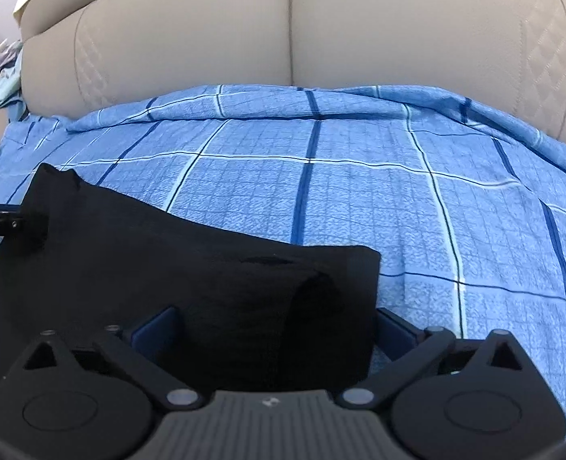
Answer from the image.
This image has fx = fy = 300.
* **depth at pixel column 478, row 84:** 26.7 cm.
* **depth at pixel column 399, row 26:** 27.1 cm.
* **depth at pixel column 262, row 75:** 36.2 cm.
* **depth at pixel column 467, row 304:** 14.8 cm.
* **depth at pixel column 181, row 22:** 32.8 cm.
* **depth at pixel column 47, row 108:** 45.3 cm.
